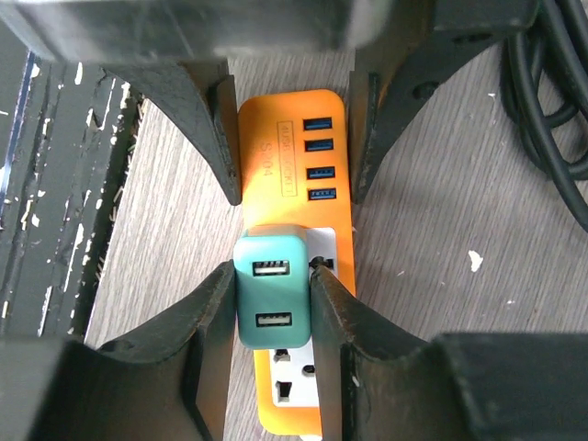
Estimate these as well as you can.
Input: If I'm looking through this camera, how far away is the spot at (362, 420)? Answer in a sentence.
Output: It's roughly 6.3 cm from the lens.
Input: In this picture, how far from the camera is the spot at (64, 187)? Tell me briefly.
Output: Depth: 22.2 cm.
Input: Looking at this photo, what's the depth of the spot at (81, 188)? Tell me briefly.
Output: About 22.2 cm from the camera.
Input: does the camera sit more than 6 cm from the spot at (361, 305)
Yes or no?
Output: Yes.
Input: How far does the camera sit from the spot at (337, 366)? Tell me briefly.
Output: About 8.3 cm.
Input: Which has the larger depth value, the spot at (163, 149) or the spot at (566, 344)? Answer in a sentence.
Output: The spot at (163, 149) is the more distant one.
